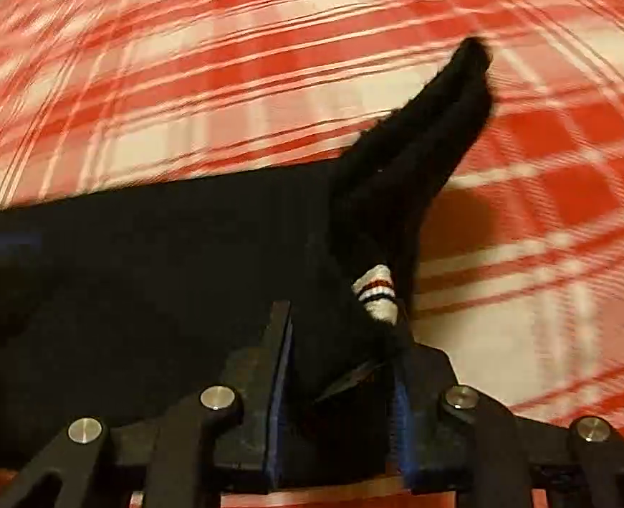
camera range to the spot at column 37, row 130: 33 centimeters
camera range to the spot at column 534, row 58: 23 centimeters
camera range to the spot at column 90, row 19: 49 centimeters
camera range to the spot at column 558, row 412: 14 centimeters
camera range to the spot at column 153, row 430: 8 centimeters
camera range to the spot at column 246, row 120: 26 centimeters
